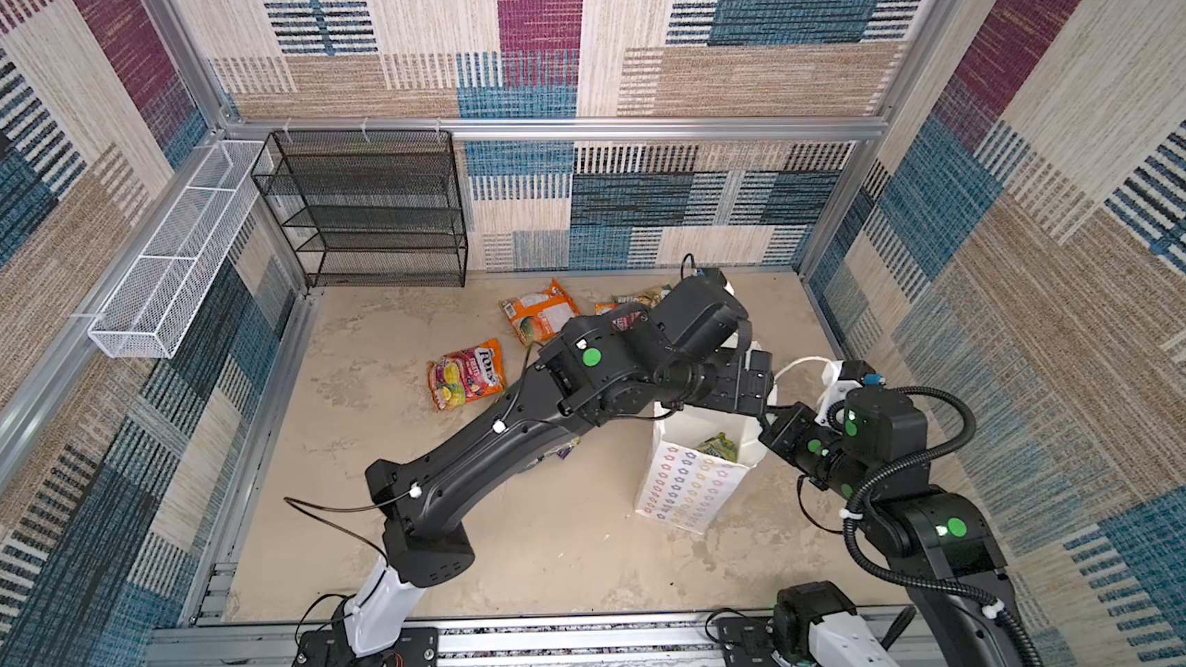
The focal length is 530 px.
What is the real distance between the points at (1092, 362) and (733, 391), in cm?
48.3
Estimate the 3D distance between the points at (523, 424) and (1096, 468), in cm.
71.7
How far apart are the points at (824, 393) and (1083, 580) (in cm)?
40.6
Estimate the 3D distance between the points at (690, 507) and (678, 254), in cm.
66.8
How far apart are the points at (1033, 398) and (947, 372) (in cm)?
15.4
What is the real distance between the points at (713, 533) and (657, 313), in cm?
57.1
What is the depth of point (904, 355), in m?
0.960
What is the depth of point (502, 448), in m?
0.433
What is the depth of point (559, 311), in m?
1.132
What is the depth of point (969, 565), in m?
0.445
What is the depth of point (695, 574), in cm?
82.2
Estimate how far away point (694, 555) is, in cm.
84.0
